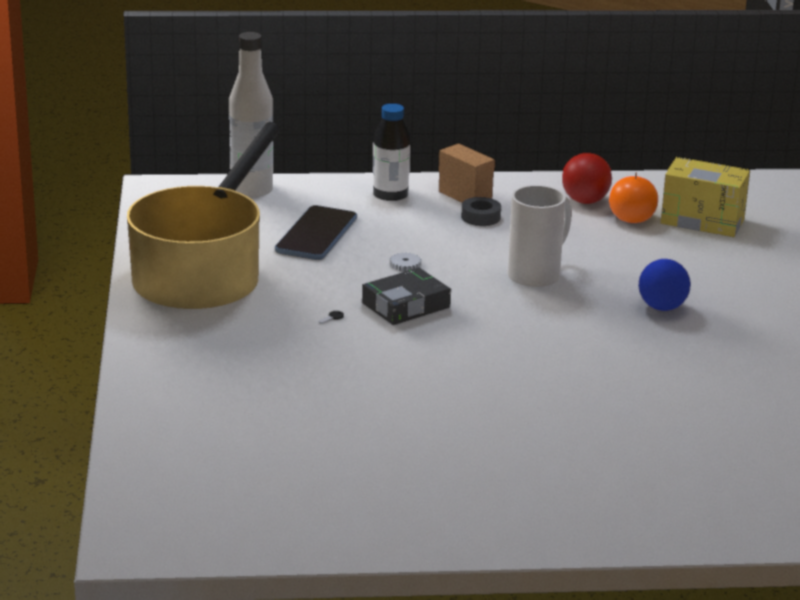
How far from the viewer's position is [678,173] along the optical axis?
269.3 cm

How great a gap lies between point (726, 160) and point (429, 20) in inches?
21.99

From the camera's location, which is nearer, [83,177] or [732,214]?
[732,214]

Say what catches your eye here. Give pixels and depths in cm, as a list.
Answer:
- gear [405,261]: 259.0 cm
- mug [537,234]: 251.6 cm

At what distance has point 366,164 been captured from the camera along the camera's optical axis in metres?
3.190

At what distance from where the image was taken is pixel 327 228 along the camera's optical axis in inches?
105.15

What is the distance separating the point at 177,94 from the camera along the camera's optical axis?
10.198 feet

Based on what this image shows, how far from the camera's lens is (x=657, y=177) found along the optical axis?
2865 millimetres

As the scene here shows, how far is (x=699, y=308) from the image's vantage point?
2.509 m

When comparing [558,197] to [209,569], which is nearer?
[209,569]

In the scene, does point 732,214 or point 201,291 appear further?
point 732,214

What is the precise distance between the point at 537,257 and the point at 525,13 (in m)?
0.690

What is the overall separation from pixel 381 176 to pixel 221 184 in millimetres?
275

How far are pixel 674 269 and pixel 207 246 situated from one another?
0.588 meters

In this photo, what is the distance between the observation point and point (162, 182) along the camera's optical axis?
9.217ft

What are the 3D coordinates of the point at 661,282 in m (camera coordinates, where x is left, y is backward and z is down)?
(-0.329, -2.461, -0.022)

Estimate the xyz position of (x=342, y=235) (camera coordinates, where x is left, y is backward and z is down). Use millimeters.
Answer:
(78, -2665, -88)

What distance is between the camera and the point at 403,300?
8.033 feet
